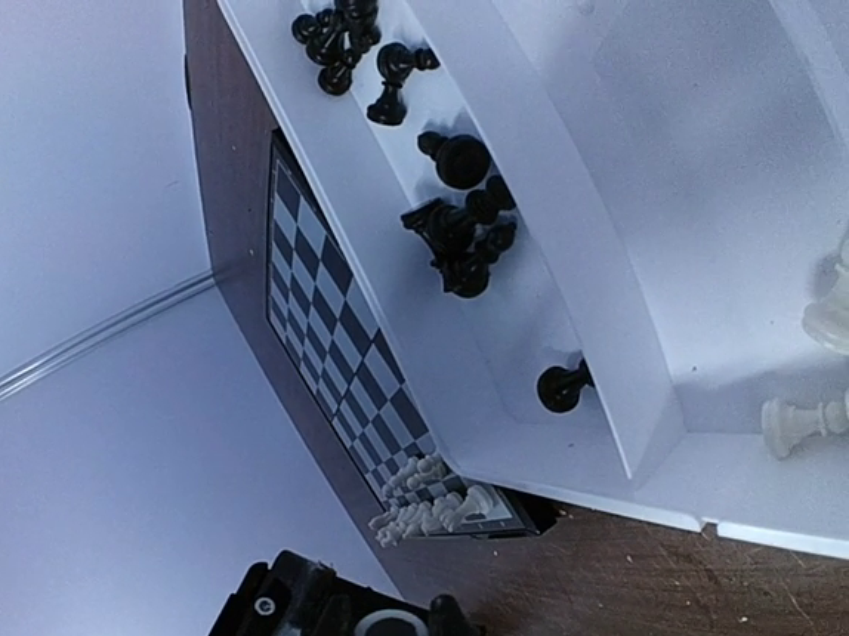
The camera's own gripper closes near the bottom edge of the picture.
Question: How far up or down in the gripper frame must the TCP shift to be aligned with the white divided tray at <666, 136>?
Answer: 9.4 centimetres up.

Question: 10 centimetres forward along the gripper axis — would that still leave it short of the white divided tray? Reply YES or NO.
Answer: NO.

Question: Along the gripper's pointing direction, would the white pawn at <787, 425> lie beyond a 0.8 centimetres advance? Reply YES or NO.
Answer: YES.

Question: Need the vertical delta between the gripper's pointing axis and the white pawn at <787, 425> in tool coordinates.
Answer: 3.1 centimetres up.

